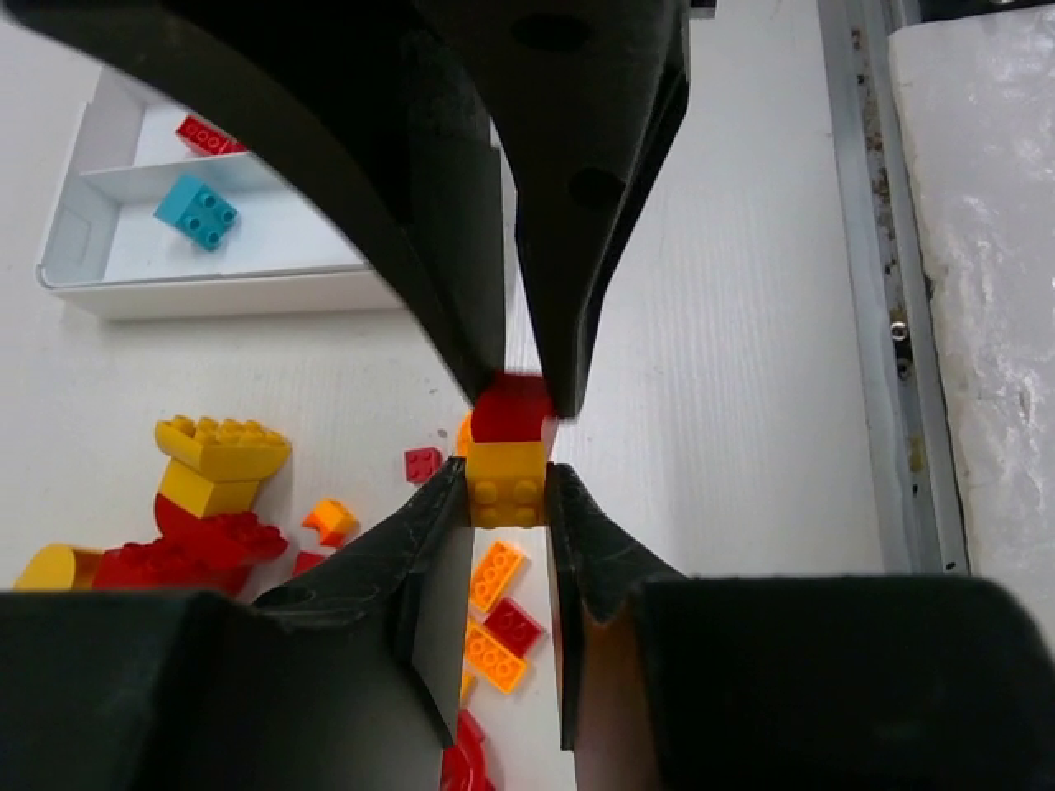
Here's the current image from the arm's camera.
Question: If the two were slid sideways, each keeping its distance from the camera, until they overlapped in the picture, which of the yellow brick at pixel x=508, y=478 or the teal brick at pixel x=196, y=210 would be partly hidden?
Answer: the teal brick

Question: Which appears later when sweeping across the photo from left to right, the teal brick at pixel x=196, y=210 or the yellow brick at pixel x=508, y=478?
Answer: the yellow brick

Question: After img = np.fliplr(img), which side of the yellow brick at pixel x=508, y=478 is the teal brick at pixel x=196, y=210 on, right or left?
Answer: right

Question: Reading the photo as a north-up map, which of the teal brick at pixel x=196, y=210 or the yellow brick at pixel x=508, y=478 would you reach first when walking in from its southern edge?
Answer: the yellow brick

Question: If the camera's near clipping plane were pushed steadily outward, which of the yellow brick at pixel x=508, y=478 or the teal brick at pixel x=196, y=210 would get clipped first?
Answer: the yellow brick

